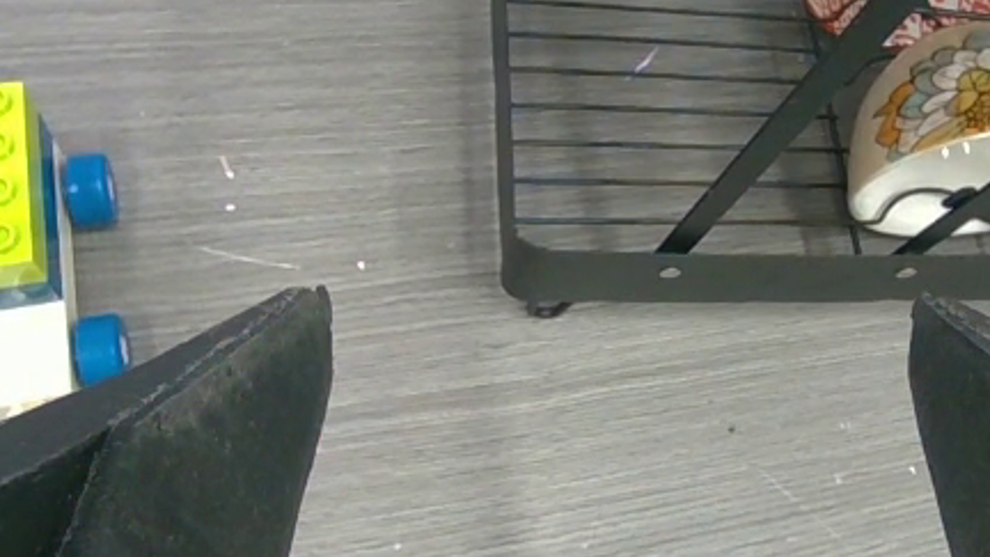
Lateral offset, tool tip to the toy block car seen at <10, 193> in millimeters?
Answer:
left: 188
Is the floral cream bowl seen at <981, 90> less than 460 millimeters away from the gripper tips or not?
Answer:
Yes
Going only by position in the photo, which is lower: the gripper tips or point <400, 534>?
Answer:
Point <400, 534>
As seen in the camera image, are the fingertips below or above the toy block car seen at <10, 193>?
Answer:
Below
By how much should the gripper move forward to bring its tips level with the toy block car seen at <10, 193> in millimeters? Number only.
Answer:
112
